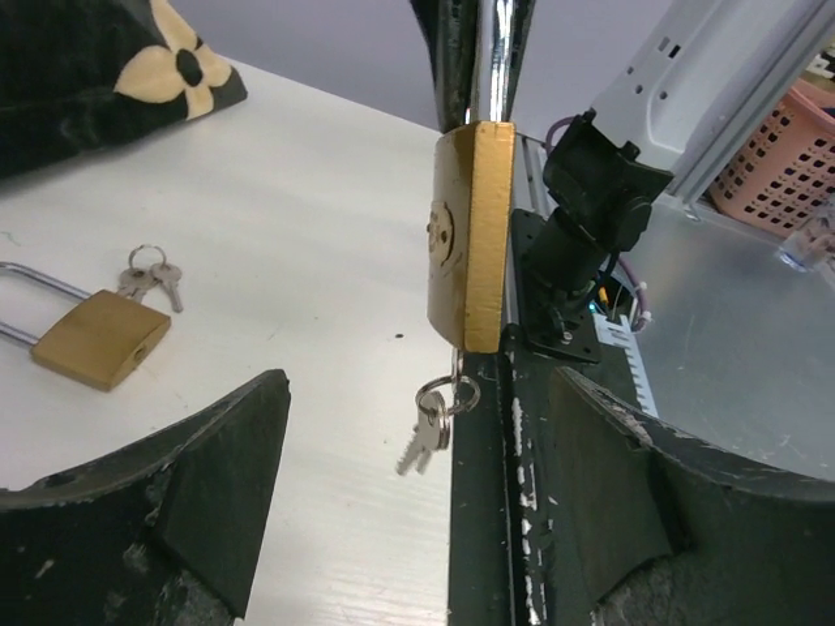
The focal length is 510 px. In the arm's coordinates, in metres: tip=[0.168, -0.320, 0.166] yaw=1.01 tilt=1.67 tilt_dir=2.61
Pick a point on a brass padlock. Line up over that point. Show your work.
Brass padlock: at (474, 155)
Going straight down, the gripper lands at: (417, 377)
Offset right in the picture ≈ -0.006 m (measured in the arm's xy plane; from this camera angle, the point appears right of the landing spot)
Offset up in the picture ≈ 0.007 m
Picture right, in the arm's axes = (cos(yaw), sin(yaw)) = (cos(1.01), sin(1.01)) = (0.532, 0.847)
Picture up, in the arm's axes = (-sin(yaw), cos(yaw)) = (-0.847, 0.532)
Move = offset right * picture right + offset up * picture up = -0.006 * (0.532, 0.847) + 0.007 * (-0.847, 0.532) = (-0.009, -0.001) m
Target = tip + move = (0.168, -0.320) + (-0.009, -0.001) = (0.159, -0.321) m
Distance to move = sqrt((-0.009)^2 + (-0.001)^2) = 0.009 m
Lined up to begin with (within 0.02 m)? 0.009 < 0.02, so yes
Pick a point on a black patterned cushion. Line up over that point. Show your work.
Black patterned cushion: at (97, 72)
Going straight down, the gripper lands at: (417, 377)
Offset right in the picture ≈ -0.224 m
Offset up in the picture ≈ 0.296 m
Picture right, in the arm's axes = (cos(yaw), sin(yaw)) = (cos(1.01), sin(1.01)) = (0.532, 0.847)
Picture up, in the arm's axes = (-sin(yaw), cos(yaw)) = (-0.847, 0.532)
Move = offset right * picture right + offset up * picture up = -0.224 * (0.532, 0.847) + 0.296 * (-0.847, 0.532) = (-0.370, -0.032) m
Target = tip + move = (0.168, -0.320) + (-0.370, -0.032) = (-0.202, -0.352) m
Distance to move = sqrt((-0.370)^2 + (-0.032)^2) = 0.371 m
Lined up to begin with (within 0.02 m)? 0.371 >= 0.02, so no
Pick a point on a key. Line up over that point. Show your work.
Key: at (166, 273)
Going straight down, the gripper lands at: (417, 377)
Offset right in the picture ≈ -0.136 m
Offset up in the picture ≈ 0.172 m
Picture right, in the arm's axes = (cos(yaw), sin(yaw)) = (cos(1.01), sin(1.01)) = (0.532, 0.847)
Picture up, in the arm's axes = (-sin(yaw), cos(yaw)) = (-0.847, 0.532)
Move = offset right * picture right + offset up * picture up = -0.136 * (0.532, 0.847) + 0.172 * (-0.847, 0.532) = (-0.218, -0.024) m
Target = tip + move = (0.168, -0.320) + (-0.218, -0.024) = (-0.050, -0.344) m
Distance to move = sqrt((-0.218)^2 + (-0.024)^2) = 0.219 m
Lined up to begin with (within 0.02 m)? 0.219 >= 0.02, so no
